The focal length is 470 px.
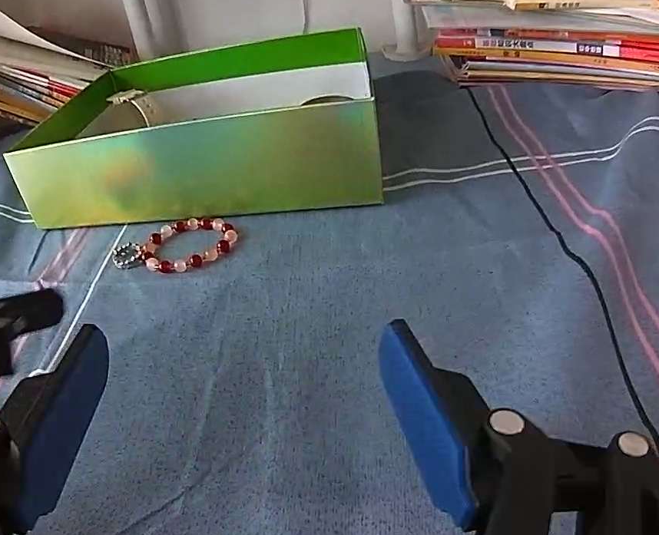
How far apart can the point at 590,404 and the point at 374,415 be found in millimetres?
96

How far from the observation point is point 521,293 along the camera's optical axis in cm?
23.5

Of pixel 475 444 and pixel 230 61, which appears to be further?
pixel 230 61

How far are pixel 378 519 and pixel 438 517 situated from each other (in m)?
0.022

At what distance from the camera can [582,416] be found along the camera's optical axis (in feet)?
0.573

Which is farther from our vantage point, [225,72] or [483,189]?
[225,72]

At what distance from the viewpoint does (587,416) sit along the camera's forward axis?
0.572 feet

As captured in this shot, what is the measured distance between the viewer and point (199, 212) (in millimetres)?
318

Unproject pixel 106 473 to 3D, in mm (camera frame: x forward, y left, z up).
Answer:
(176, 92, -94)

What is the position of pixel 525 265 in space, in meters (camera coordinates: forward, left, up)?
(0.250, -0.111, -0.001)

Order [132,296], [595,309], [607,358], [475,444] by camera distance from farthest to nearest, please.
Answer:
[132,296] → [595,309] → [607,358] → [475,444]

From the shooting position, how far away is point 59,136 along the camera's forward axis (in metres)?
0.361

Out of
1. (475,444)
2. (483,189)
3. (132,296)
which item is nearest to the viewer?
(475,444)

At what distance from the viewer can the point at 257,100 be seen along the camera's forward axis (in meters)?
0.450

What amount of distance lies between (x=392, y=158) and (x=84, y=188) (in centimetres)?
23.3

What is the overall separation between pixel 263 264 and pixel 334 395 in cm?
10.4

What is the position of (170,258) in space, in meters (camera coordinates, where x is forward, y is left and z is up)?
(0.293, 0.102, 0.005)

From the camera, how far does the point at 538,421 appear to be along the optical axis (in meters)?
0.178

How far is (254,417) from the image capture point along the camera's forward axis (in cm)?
19.8

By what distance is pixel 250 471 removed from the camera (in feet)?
0.584

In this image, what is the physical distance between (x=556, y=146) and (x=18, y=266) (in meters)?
0.430

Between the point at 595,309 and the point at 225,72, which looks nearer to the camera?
the point at 595,309
